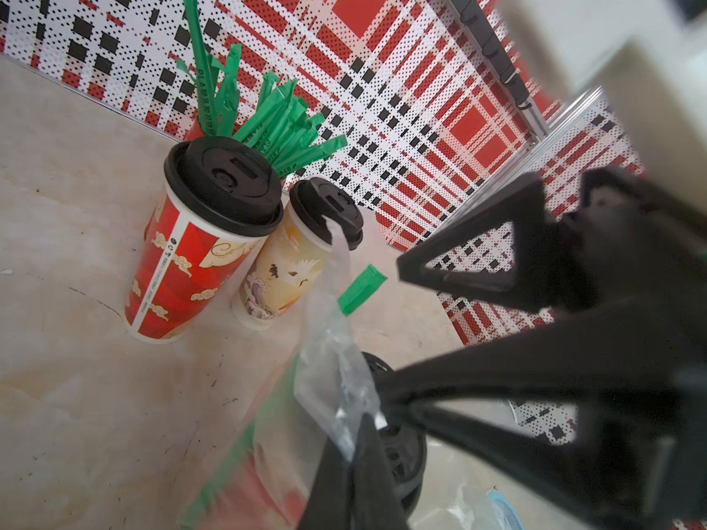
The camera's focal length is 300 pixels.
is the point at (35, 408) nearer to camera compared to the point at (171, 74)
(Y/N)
Y
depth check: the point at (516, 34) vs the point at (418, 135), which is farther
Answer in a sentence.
That would be the point at (418, 135).
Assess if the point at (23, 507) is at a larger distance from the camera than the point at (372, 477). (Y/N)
Y
